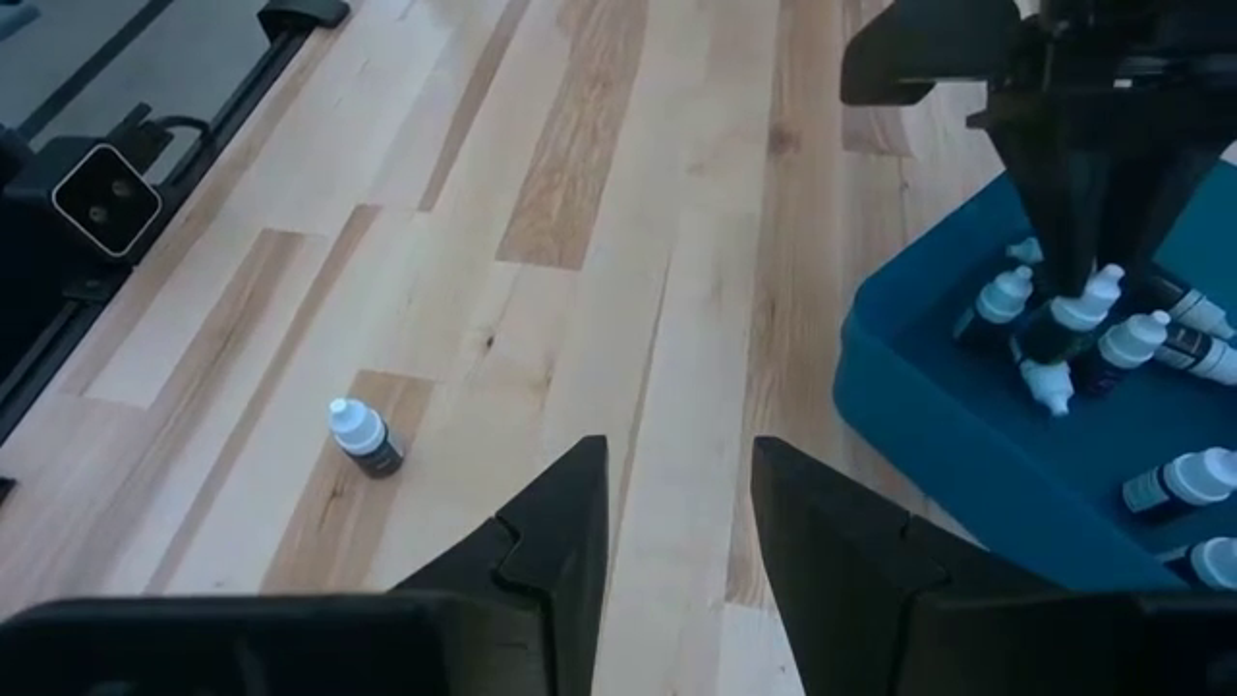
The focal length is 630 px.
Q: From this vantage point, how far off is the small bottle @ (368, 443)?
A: About 9.5 in
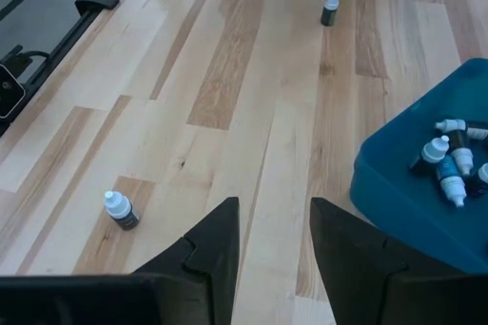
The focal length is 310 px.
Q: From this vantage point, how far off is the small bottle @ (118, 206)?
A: About 9.4 in
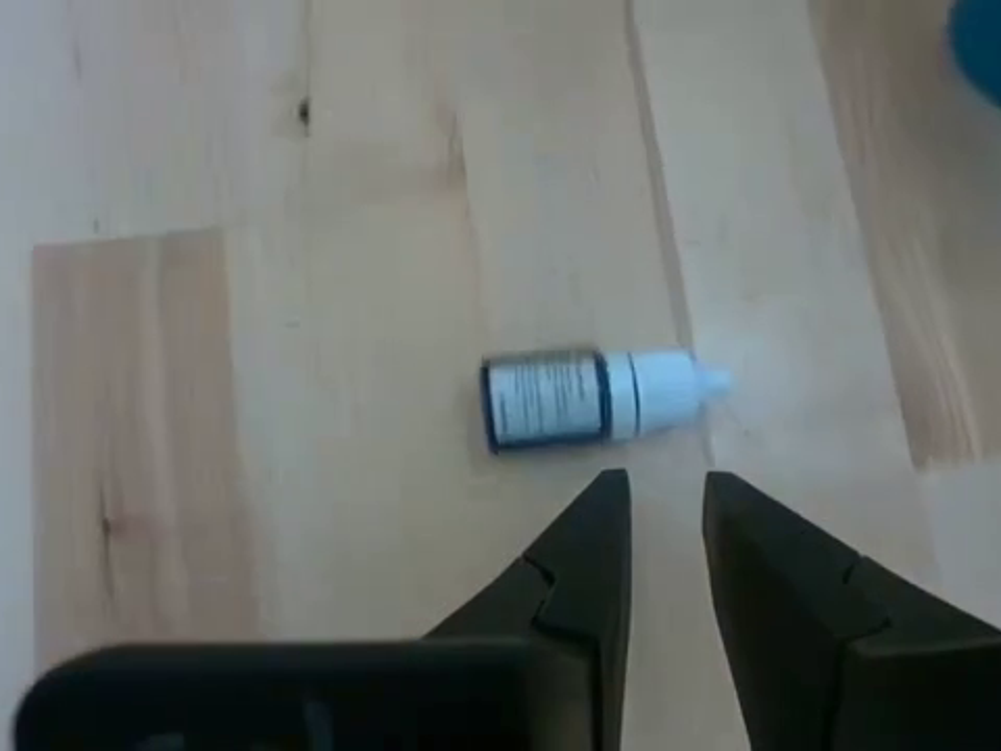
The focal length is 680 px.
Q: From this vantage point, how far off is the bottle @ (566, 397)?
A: About 5.3 in
